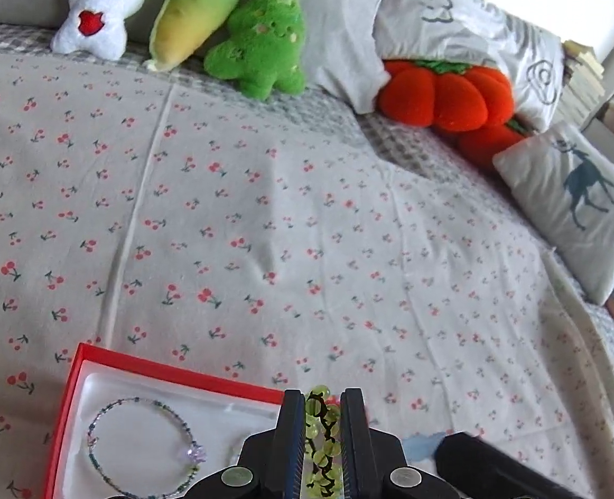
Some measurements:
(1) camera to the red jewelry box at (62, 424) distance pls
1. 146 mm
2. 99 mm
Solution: 1
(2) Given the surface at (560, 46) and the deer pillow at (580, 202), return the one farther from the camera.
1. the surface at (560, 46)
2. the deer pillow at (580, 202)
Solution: 1
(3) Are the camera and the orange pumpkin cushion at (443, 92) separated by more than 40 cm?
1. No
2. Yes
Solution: 2
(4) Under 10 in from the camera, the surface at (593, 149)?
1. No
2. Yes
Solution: 1
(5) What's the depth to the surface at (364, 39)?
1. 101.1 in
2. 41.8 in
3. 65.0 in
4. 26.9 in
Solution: 4
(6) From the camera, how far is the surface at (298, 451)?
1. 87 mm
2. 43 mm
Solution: 1
